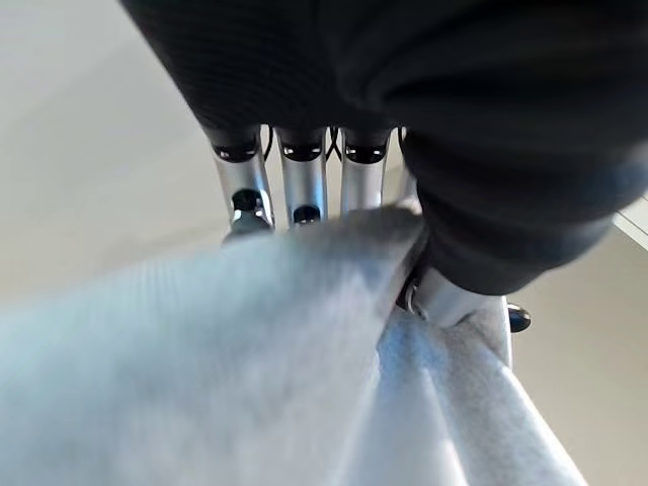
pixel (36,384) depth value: 4.2 in
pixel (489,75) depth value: 1.9 in
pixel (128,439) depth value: 3.9 in
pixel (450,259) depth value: 3.4 in
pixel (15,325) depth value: 4.5 in
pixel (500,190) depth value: 2.4 in
